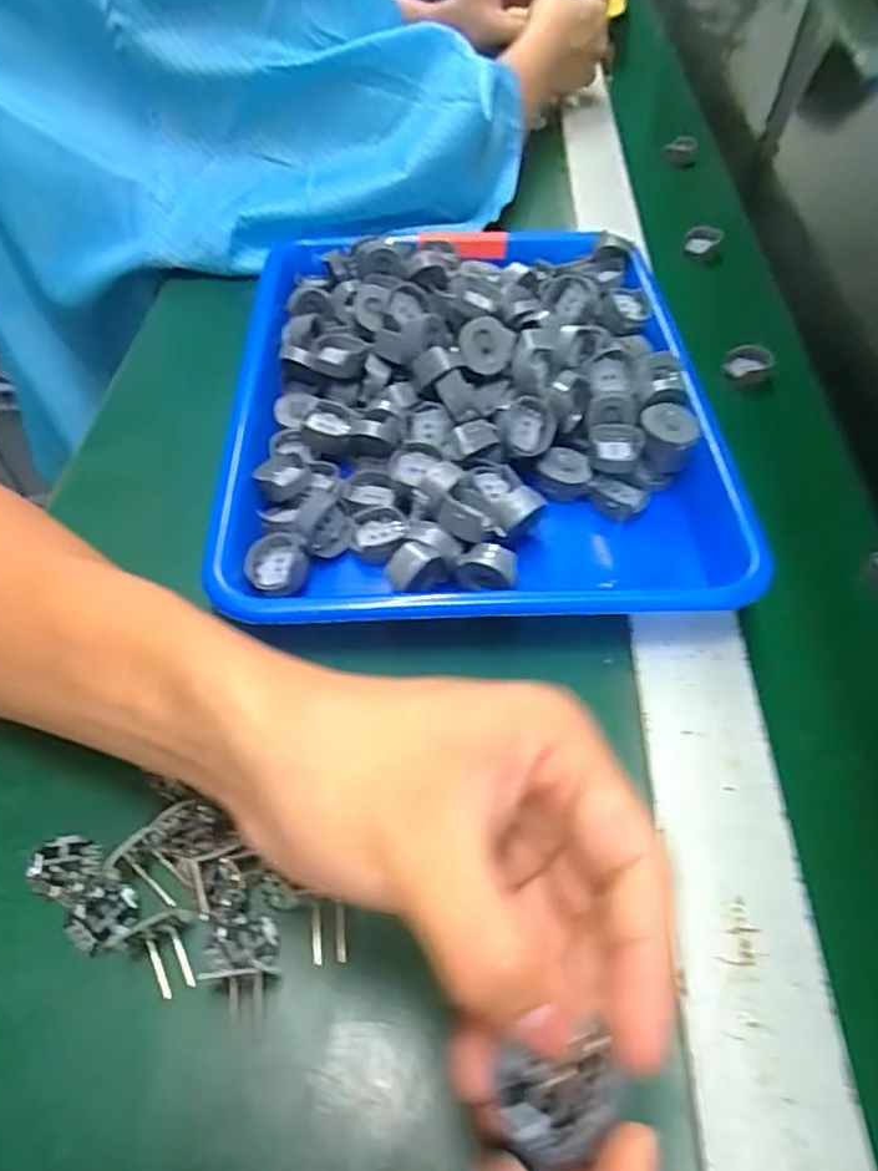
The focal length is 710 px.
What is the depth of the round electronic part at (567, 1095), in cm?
14.2
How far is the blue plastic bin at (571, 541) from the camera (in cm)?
39.0
